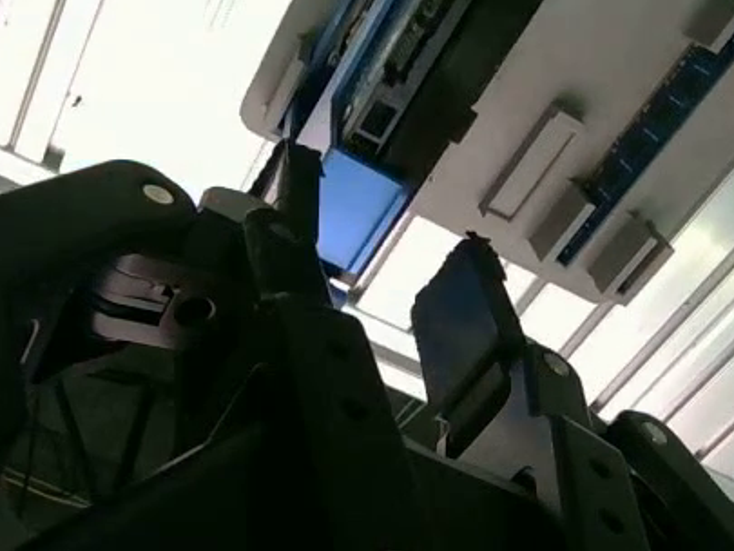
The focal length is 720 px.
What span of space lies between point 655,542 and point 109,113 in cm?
28.7

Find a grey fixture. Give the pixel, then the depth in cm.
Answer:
[640, 4], 29.8 cm

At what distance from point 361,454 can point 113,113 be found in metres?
0.283

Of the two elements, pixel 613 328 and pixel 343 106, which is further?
pixel 613 328

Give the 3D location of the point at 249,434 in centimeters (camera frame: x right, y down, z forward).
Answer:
(-1.4, 1.8, 8.2)

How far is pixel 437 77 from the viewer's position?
0.526 ft

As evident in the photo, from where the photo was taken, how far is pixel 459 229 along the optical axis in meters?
0.347

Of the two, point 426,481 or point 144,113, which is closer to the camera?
point 426,481

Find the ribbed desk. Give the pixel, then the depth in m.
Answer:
(98, 4), 0.293 m

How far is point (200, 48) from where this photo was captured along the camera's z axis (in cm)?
30.5

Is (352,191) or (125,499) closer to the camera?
(125,499)

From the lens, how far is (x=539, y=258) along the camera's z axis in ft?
1.096

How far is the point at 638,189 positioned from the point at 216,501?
1.021 feet

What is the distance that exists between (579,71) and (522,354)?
221 mm

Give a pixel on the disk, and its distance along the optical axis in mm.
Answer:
(452, 24), 154 mm

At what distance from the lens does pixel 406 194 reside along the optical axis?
6.67 inches

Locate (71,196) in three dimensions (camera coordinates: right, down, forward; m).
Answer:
(-0.039, -0.011, 0.094)

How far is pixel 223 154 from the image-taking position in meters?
0.330

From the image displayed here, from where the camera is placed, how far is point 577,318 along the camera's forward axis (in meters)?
0.387

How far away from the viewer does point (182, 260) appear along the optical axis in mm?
103
